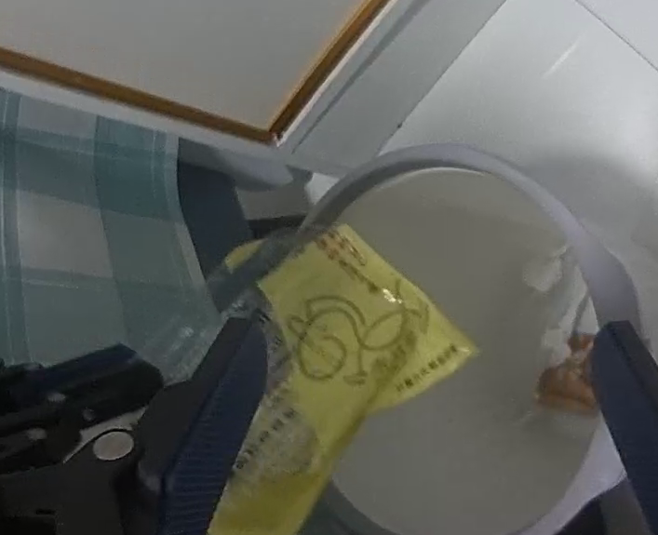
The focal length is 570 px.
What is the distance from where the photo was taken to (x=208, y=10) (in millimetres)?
403

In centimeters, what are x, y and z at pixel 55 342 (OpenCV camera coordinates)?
(-18.1, 5.4, 34.8)

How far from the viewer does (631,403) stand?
0.089 m

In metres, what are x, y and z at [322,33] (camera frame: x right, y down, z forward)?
(-0.010, -0.199, 0.464)

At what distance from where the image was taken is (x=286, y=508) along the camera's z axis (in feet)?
0.634

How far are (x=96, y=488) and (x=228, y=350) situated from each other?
0.040 metres

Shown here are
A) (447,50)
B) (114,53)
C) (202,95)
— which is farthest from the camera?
(447,50)

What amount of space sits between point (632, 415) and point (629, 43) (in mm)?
433

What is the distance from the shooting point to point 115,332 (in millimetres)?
385

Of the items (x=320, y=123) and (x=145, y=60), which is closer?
(x=145, y=60)

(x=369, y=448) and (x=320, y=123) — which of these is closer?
(x=369, y=448)

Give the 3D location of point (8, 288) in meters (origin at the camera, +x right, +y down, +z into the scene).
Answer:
(-0.218, 0.022, 0.348)

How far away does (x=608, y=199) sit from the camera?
41.9cm

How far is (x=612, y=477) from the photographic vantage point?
188 millimetres

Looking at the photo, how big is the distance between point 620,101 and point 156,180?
415 millimetres

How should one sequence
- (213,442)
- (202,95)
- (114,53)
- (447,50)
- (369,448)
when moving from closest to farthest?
(213,442), (369,448), (114,53), (202,95), (447,50)

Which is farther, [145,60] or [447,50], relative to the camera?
[447,50]

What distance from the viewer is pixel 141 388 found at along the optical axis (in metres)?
0.223

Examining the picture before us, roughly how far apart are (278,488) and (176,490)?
12.8 centimetres

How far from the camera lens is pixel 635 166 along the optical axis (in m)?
0.402

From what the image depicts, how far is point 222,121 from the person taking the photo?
1.642 ft

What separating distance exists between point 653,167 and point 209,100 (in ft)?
1.224

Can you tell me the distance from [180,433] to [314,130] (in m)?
0.488
